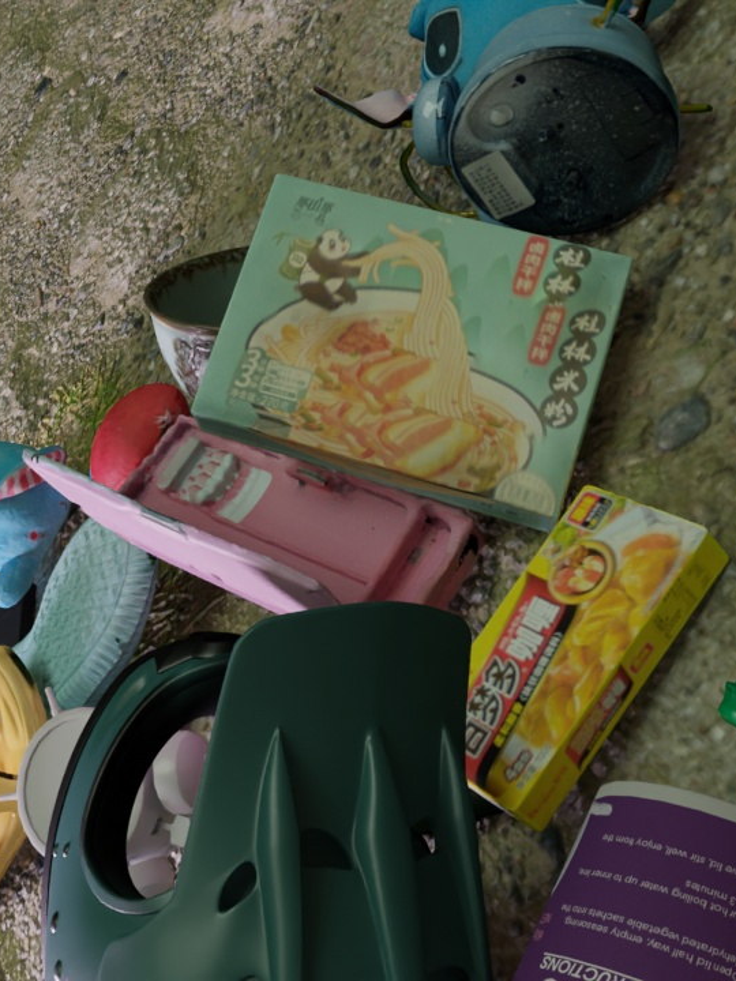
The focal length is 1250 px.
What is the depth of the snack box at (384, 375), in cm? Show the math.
Endpoints: (234, 292), (595, 397)
Real size ≈ 19.6 cm
Size in pixels = √((595 - 234)² + (397 - 292)²) = 376 px
Depth = focal length × real size / size in pixels = 1250 × 19.6 / 376 = 65.2 cm
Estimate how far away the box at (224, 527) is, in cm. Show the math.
Endpoints: (24, 455), (451, 600)
Real size ≈ 24.7 cm
Size in pixels = √((451 - 24)² + (600 - 455)²) = 451 px
Depth = focal length × real size / size in pixels = 1250 × 24.7 / 451 = 68.5 cm
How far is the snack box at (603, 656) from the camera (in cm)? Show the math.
Endpoints: (669, 512), (475, 793)
Real size ≈ 15.5 cm
Size in pixels = √((669 - 475)² + (793 - 512)²) = 341 px
Depth = focal length × real size / size in pixels = 1250 × 15.5 / 341 = 56.8 cm
